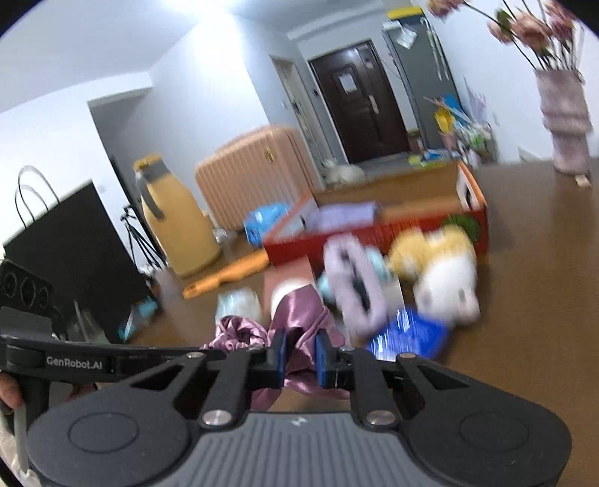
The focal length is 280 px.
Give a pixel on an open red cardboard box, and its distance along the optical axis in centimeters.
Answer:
(374,229), 34.3 centimeters

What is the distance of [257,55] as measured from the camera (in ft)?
8.370

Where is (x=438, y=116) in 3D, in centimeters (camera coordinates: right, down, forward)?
(132.4, -148.5, 214.9)

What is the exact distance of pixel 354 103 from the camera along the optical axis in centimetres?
399.2

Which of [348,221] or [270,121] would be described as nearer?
[348,221]

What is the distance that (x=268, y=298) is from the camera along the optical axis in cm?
35.5

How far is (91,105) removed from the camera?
2066 mm

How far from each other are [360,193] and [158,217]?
0.452 m

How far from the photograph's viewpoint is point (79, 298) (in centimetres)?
43.2

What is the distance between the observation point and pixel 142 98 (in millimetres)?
2803

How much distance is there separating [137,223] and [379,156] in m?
3.840

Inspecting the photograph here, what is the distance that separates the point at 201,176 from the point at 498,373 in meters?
0.776

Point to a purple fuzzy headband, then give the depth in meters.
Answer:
(354, 289), 0.259 meters

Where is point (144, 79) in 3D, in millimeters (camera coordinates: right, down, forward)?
(-2041, -2491, 2578)

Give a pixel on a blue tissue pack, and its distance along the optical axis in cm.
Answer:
(408, 335), 22.1 cm

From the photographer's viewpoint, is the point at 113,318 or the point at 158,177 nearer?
the point at 113,318

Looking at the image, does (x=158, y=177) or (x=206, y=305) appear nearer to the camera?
(x=206, y=305)

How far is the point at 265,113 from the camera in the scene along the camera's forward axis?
101.36 inches

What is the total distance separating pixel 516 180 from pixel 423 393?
0.603 meters

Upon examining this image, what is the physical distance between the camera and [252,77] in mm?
2416
